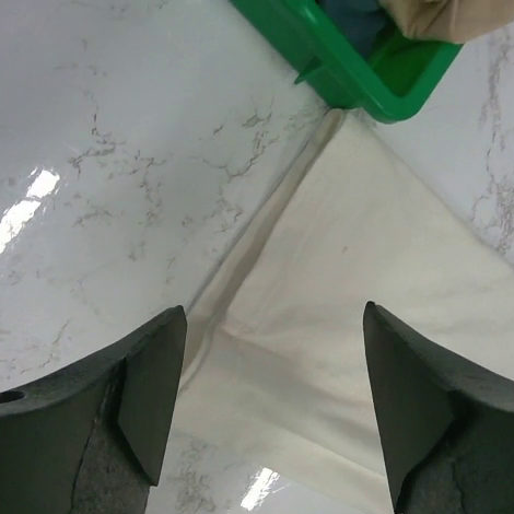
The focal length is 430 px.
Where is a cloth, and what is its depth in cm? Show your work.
Position in the image: (450, 21)
Opposite edges: (395, 21), (512, 21)
Size in pixels = 512 - 395 = 117 px
Actual size ≈ 5.9 cm
Distance = focal length × actual size / size in pixels = 430 × 5.9 / 117 = 21.7 cm
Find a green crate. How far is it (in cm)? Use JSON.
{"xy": [392, 84], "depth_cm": 23.0}
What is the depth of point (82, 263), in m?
0.223
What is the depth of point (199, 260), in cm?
24.7
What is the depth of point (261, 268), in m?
0.263
